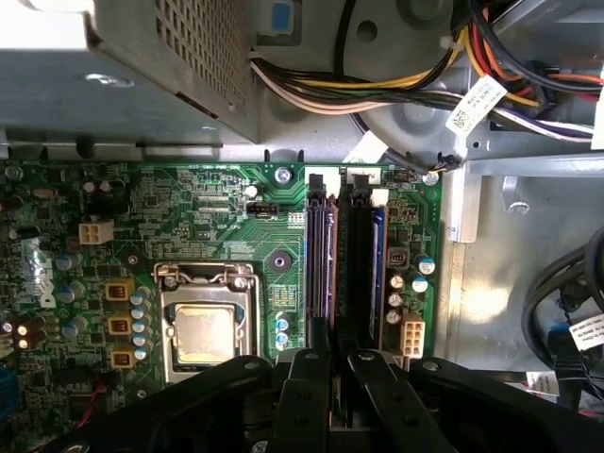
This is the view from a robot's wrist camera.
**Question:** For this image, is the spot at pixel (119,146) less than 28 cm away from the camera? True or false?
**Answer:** true

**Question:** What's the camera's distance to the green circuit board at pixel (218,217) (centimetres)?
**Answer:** 18.7 cm

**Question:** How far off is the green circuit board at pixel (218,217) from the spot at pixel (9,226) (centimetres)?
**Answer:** 10.6 cm

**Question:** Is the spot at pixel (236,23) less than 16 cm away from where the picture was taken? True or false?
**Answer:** true

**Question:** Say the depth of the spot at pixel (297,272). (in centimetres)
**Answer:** 19.1 cm

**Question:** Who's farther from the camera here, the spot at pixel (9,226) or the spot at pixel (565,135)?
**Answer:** the spot at pixel (9,226)

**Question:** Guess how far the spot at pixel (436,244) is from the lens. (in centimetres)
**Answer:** 19.0 cm

